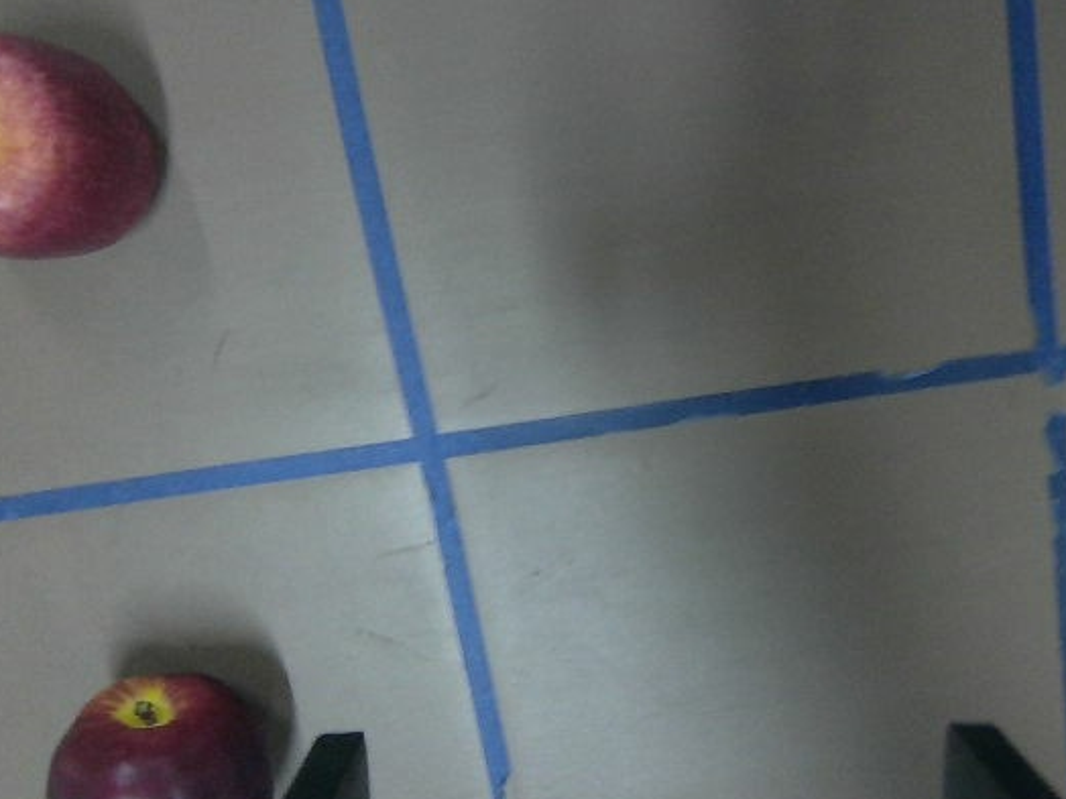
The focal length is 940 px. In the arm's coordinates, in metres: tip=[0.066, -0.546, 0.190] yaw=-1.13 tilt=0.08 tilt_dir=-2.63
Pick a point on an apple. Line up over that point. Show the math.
Apple: pixel (39, 153)
Spot straight below the gripper: (610, 462)
Error right in the picture ≈ -0.173 m
Error up in the picture ≈ 0.112 m
Picture right, in the arm's axes = (cos(yaw), sin(yaw)) = (cos(-1.13), sin(-1.13)) = (0.427, -0.904)
Picture up, in the arm's axes = (-sin(yaw), cos(yaw)) = (0.904, 0.427)
Move = error right × picture right + error up × picture up = -0.173 × (0.427, -0.904) + 0.112 × (0.904, 0.427) = (0.027, 0.204) m
Goal = tip + move = (0.066, -0.546) + (0.027, 0.204) = (0.093, -0.342) m
Distance to move = √(0.027² + 0.204²) = 0.206 m
Lined up to begin with (within 0.02 m)? 0.206 ≥ 0.02, so no
